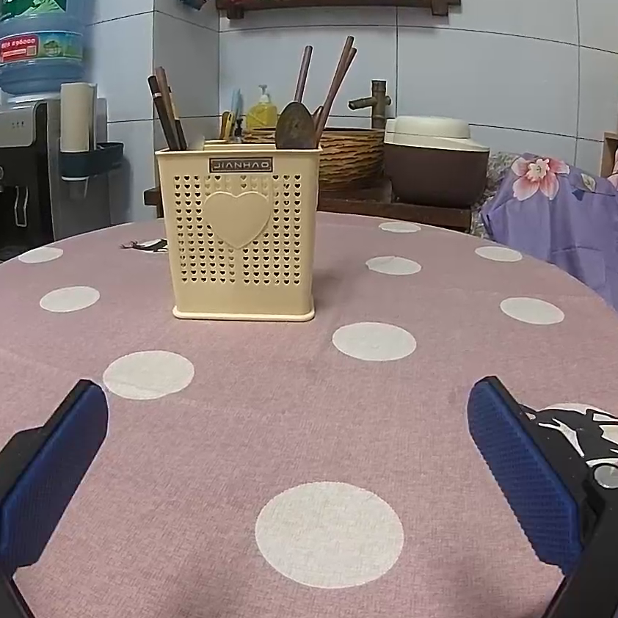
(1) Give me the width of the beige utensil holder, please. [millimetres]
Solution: Approx. 131 millimeters.
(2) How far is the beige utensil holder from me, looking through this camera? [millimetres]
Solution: Approx. 380 millimeters.
